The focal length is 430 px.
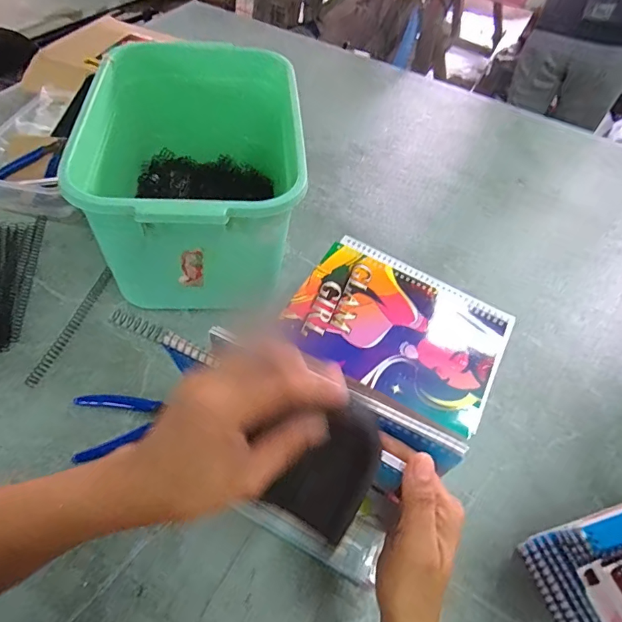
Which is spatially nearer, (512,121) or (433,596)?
(433,596)

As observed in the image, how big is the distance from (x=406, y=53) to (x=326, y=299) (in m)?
1.096

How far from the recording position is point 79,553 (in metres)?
0.382

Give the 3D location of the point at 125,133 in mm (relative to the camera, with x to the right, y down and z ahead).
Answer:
(-270, -259, 620)

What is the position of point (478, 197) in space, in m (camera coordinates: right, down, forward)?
(0.292, -0.198, 0.783)

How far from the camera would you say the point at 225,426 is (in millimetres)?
211

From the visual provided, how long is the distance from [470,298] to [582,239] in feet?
1.360

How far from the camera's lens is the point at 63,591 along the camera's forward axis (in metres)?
0.362

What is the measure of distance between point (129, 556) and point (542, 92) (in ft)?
6.312

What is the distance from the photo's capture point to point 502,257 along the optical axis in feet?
2.287

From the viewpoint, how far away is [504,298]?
24.74 inches

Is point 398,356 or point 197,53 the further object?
point 197,53

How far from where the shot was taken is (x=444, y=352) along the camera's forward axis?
0.418m

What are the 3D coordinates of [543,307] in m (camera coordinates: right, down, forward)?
(0.325, -0.005, 0.631)

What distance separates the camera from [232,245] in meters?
0.452

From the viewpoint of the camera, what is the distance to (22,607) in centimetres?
35.1

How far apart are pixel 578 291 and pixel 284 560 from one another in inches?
22.19

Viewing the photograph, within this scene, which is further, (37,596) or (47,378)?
(47,378)

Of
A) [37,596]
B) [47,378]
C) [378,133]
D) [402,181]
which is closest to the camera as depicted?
[37,596]

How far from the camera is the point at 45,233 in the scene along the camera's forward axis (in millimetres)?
602

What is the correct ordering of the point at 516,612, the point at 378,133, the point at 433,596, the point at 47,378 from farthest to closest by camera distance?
the point at 378,133 → the point at 47,378 → the point at 516,612 → the point at 433,596

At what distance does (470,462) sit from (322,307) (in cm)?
23.6

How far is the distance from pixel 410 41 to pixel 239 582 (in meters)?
1.323
